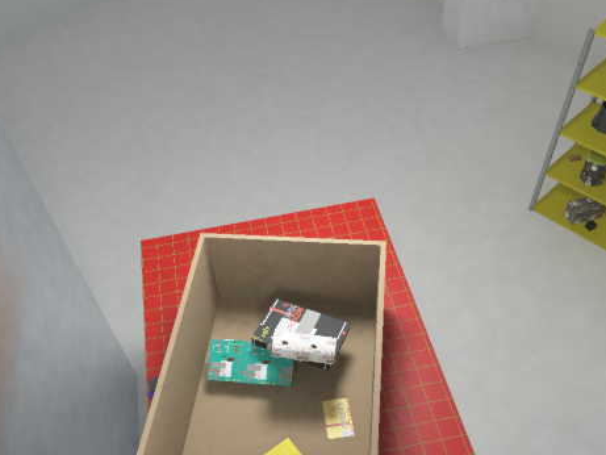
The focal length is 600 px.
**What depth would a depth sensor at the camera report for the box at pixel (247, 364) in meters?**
1.27

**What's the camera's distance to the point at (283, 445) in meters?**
1.17

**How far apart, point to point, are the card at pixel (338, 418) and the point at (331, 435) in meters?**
0.04

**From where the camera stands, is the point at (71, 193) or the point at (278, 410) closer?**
point at (278, 410)

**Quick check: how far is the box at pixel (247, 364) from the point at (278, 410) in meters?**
0.12

